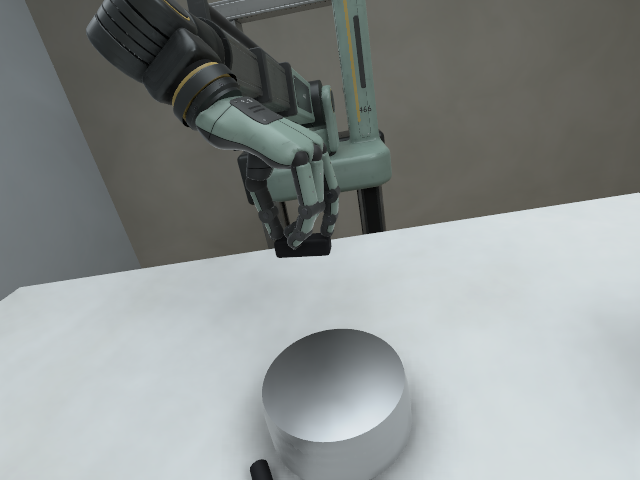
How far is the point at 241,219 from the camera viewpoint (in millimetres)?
2150

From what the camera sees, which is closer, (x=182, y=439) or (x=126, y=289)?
(x=182, y=439)

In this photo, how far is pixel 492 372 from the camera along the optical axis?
0.322 metres

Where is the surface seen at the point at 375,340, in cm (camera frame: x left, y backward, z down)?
(-4.9, -31.9, 8.9)

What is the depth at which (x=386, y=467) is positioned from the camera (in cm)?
26.2

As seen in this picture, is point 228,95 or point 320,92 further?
point 320,92

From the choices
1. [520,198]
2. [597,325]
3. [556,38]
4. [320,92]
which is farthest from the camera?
[520,198]

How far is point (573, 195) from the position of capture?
6.806 feet

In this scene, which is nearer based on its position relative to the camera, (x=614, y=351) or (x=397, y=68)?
(x=614, y=351)

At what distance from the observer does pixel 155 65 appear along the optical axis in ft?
1.029

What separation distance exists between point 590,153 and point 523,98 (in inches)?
20.29

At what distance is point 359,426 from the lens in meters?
0.246

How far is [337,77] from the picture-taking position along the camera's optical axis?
5.972ft

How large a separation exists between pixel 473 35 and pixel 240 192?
56.53 inches

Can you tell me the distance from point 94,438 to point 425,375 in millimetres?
310

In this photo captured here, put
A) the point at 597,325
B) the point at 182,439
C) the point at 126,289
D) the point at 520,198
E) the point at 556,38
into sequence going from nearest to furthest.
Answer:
the point at 182,439 → the point at 597,325 → the point at 126,289 → the point at 556,38 → the point at 520,198

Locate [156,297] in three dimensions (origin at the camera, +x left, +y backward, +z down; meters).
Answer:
(0.251, -0.553, 0.088)

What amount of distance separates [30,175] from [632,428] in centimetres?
143.1

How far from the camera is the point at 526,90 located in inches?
72.46

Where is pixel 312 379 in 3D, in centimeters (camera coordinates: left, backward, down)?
(0.6, -28.9, 11.2)

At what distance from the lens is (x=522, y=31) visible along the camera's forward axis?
1.730 metres

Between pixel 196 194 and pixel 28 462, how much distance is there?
1.881 meters

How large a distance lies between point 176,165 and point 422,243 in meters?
1.793
